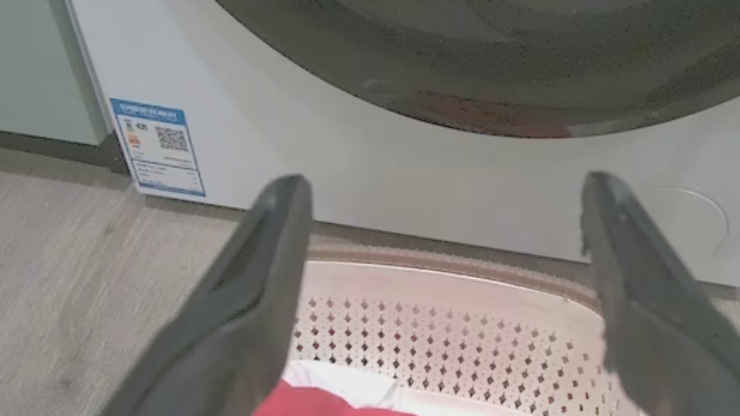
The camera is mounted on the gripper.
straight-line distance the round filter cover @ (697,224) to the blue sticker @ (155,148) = 474 mm
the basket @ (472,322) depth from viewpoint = 504 mm
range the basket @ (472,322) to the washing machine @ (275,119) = 228 mm
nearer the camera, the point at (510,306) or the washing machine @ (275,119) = the point at (510,306)
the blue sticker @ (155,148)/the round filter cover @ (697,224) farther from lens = the blue sticker
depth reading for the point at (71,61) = 592 mm
